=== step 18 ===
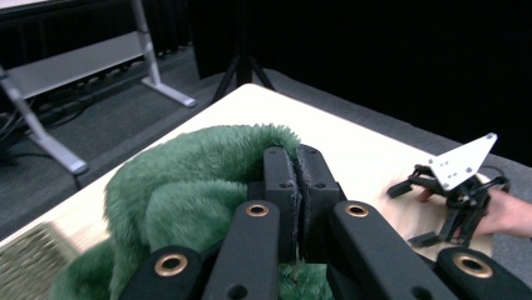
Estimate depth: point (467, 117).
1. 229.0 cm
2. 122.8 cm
2.

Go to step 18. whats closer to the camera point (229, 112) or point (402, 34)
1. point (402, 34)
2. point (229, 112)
2.

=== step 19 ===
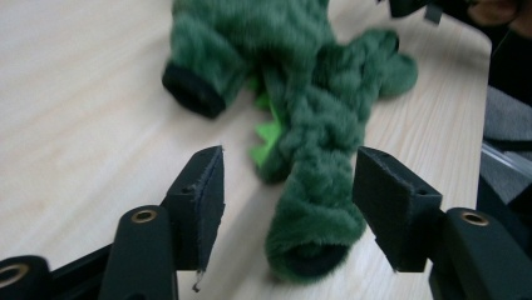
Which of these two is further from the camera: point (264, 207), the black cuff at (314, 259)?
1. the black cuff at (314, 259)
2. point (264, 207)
2.

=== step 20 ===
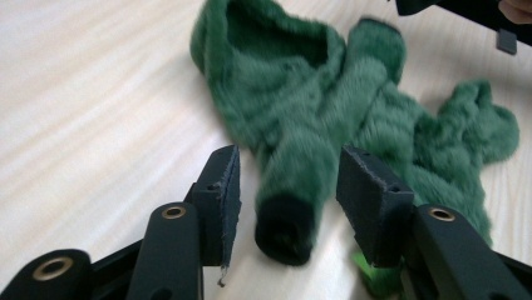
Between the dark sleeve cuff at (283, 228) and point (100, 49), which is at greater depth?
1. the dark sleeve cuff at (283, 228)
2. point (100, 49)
2.

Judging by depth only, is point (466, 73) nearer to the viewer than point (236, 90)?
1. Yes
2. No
2.

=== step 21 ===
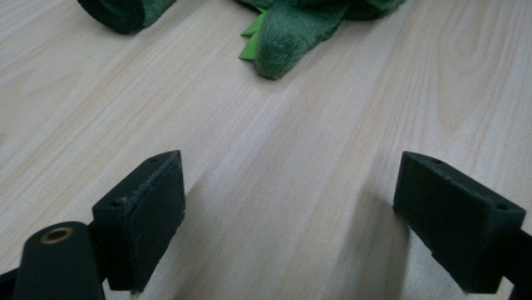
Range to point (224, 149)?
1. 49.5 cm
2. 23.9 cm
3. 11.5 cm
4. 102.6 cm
3.

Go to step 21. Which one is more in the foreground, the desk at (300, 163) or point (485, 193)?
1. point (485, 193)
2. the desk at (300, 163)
1.

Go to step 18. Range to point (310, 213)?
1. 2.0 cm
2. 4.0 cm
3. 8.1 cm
3.

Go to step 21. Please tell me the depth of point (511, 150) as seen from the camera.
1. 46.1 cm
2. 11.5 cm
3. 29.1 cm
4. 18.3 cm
2.

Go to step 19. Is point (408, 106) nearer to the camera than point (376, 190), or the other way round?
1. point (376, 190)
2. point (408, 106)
1.

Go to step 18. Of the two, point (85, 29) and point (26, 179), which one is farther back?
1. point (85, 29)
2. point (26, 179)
1.

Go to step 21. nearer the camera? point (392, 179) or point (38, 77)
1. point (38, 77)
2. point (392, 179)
2.

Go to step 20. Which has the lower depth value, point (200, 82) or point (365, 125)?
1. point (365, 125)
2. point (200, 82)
1.

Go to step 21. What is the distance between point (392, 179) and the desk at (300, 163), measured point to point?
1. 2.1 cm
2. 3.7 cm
2.

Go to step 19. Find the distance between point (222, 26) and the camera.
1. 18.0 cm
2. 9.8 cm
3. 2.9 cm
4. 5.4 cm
1.

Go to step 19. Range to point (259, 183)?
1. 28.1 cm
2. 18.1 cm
2.

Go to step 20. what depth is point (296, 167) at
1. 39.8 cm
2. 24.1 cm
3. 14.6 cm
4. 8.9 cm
3.

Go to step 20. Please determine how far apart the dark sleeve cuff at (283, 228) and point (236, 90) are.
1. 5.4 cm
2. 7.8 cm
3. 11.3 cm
3.

